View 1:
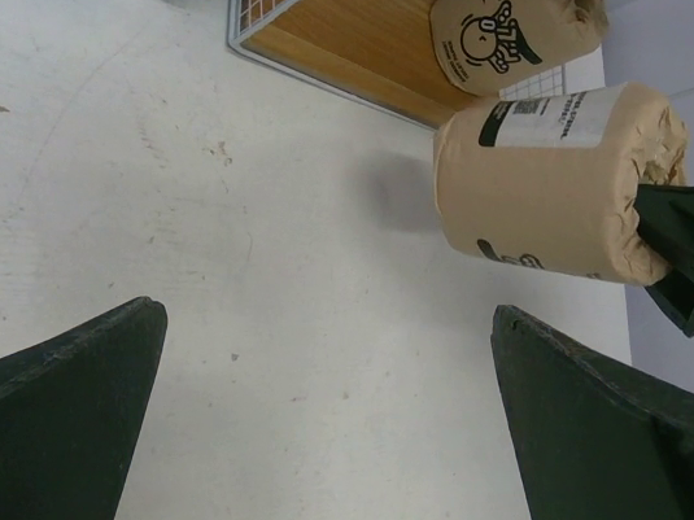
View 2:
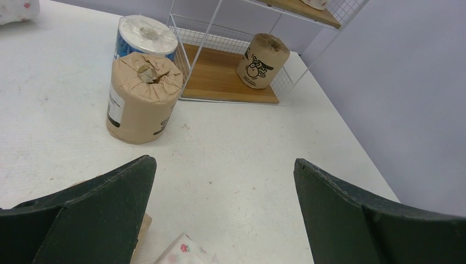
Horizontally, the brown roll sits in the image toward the left.
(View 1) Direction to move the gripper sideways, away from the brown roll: left.
